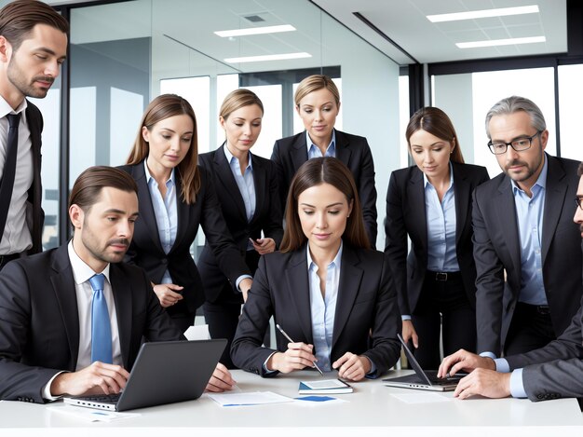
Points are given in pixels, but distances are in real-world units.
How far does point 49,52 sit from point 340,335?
4.82 ft

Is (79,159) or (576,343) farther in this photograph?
(79,159)

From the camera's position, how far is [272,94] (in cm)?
585

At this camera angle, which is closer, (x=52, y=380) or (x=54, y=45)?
(x=52, y=380)

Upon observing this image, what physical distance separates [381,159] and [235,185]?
15.5 ft

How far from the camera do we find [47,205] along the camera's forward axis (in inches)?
241

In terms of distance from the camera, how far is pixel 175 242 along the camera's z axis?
3.48 metres

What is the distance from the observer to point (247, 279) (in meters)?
3.44

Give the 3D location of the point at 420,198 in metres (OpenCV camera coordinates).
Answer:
(0.63, -0.10, 3.86)

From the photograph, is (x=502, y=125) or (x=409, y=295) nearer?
(x=502, y=125)

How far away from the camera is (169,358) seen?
211 centimetres

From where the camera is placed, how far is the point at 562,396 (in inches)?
87.5

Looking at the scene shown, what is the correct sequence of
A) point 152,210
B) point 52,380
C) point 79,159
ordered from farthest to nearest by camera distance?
point 79,159
point 152,210
point 52,380

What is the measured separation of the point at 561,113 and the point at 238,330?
7601 millimetres

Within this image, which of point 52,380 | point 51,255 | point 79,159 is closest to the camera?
point 52,380

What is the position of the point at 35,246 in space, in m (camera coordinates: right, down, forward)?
(-0.98, 0.11, 3.04)

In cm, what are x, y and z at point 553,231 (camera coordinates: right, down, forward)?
(102, 5, 310)

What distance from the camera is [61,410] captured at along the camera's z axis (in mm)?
2105

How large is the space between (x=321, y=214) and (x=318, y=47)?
3.90 meters

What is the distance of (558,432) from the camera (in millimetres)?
1862

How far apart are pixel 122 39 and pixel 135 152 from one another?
2.74 meters

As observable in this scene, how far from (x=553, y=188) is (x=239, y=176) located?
1.54 metres

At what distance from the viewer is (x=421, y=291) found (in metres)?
3.83
